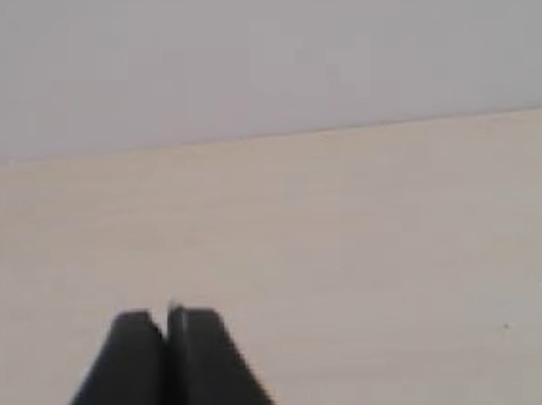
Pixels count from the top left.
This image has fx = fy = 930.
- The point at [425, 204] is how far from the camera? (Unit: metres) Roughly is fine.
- 0.58 metres
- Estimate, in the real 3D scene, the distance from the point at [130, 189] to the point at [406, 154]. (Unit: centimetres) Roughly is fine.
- 19 centimetres
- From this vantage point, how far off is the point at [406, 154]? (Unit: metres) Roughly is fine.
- 0.64 metres
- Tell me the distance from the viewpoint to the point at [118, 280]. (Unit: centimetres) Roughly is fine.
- 53 centimetres
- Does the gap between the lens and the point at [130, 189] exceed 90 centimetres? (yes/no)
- no
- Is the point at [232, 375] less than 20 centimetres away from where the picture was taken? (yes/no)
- yes
